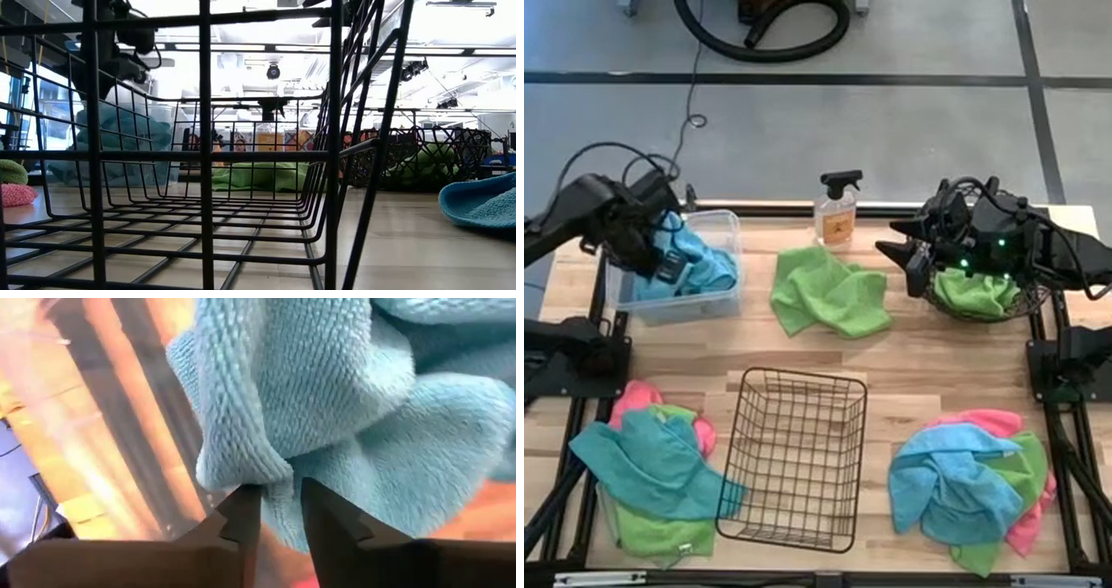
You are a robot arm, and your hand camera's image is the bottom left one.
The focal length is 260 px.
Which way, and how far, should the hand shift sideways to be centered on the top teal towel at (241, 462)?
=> My estimate is 1.7cm left.
